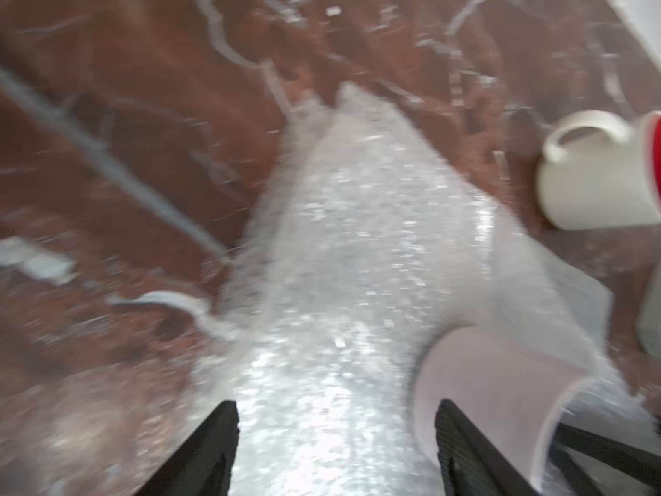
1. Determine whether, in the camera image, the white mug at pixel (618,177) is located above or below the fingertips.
Above.
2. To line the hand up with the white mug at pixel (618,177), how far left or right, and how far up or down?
22.5 centimetres to the right and 3.4 centimetres up.
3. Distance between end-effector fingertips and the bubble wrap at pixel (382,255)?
12.9 centimetres.
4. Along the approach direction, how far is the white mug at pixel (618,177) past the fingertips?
16.6 centimetres.
